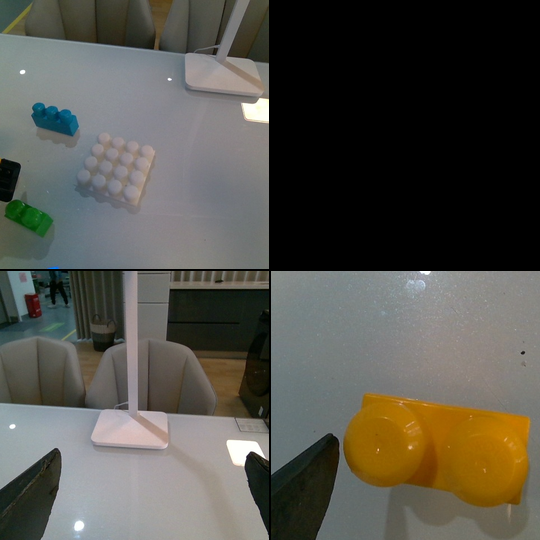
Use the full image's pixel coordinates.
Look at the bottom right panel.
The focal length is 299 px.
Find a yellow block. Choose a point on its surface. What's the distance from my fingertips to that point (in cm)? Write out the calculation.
Where the fingertips would meet: at (457, 446), depth ≈ 10.2 cm
Yellow block: at (436, 450), depth ≈ 10.0 cm
Ahead = object depth - fingertip depth = 10.0 - 10.2 = -0.2 cm
Right of the fingertips ≈ -0.7 cm
Down from the fingertips ≈ 0.1 cm
Straight-line distance = √(ahead² + right² + down²) = √((-0.2)² + (-0.7)² + 0.1²) = 0.7 cm
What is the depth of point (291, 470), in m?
0.078
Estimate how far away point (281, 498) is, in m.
0.069
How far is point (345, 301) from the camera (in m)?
0.162
